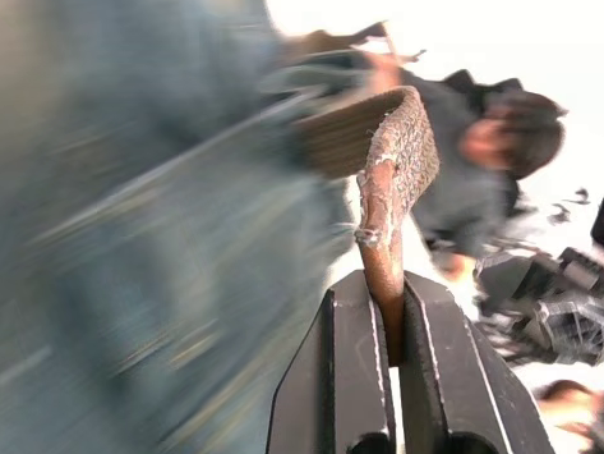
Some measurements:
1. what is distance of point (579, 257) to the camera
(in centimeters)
About 28 cm
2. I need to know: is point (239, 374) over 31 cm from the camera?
Nope
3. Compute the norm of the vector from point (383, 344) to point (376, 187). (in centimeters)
About 3 cm
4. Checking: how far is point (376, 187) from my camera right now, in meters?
About 0.09 m
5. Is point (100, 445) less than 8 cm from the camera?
Nope
